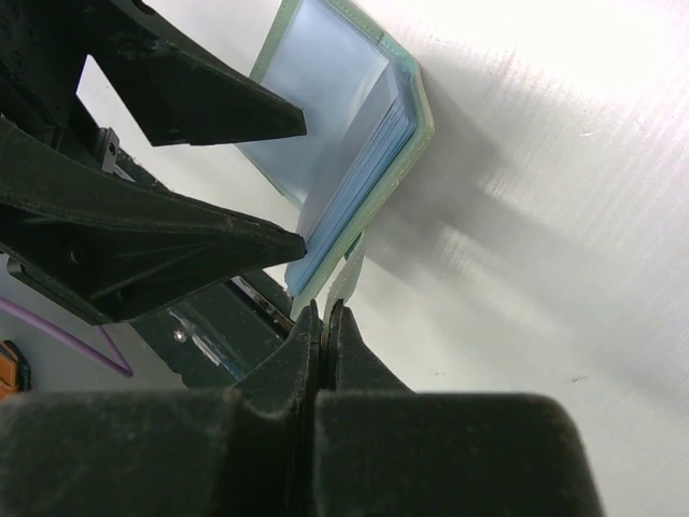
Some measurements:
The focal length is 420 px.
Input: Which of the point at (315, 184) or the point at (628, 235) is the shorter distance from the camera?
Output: the point at (628, 235)
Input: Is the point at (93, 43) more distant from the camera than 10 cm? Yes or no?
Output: yes
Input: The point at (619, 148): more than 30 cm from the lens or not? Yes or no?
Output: no
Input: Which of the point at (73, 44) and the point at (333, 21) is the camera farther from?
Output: the point at (333, 21)
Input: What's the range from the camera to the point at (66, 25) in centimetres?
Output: 16 cm
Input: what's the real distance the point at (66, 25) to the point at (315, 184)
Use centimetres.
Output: 12 cm
